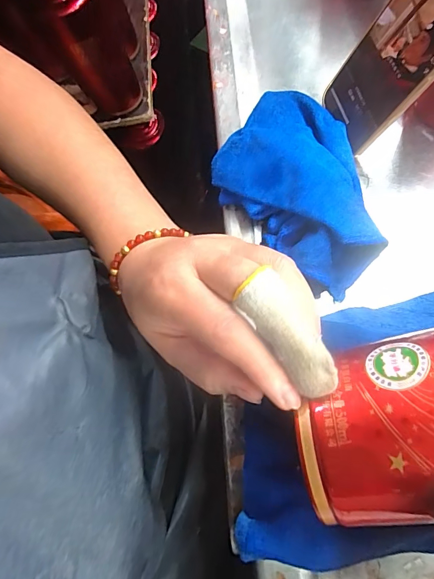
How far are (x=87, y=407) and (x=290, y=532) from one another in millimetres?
120

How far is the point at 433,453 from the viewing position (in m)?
0.145

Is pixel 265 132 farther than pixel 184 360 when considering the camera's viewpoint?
Yes

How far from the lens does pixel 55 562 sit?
0.689 ft

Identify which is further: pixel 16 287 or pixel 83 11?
pixel 83 11

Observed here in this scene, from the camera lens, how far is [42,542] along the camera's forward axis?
0.670 ft

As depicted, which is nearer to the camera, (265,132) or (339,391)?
(339,391)

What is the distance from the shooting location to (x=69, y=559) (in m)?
0.215

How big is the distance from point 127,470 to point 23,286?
11.6cm

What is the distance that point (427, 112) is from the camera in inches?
11.15

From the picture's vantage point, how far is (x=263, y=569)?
23.9 centimetres

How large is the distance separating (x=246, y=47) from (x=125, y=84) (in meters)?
0.220

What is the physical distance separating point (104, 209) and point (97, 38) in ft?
1.102

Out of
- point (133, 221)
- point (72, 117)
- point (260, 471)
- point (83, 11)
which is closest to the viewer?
point (260, 471)

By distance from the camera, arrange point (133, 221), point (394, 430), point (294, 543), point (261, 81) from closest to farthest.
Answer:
point (394, 430), point (294, 543), point (133, 221), point (261, 81)

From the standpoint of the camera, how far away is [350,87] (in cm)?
28.2

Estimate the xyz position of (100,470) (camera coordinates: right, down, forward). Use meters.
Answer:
(-0.053, 0.087, 0.217)

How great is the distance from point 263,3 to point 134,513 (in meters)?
0.475

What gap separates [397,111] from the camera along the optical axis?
247mm

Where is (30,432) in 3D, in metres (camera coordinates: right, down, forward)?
(-0.076, 0.058, 0.190)

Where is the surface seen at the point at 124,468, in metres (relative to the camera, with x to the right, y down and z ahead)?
(-0.045, 0.094, 0.235)

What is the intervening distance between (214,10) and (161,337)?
14.26 inches

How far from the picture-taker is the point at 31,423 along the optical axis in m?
0.190
